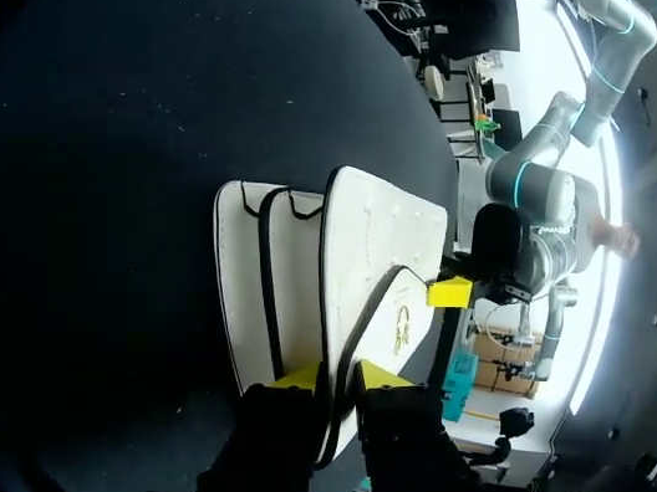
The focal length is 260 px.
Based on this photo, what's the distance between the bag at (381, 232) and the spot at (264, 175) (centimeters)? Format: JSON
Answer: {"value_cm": 6.5}
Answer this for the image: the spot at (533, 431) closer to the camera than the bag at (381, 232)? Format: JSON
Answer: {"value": false}
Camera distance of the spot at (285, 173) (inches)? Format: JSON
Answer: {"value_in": 5.5}
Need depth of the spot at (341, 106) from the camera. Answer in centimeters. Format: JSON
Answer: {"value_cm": 17.3}
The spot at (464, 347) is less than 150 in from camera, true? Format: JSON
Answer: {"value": true}
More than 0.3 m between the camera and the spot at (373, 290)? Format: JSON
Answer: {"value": false}
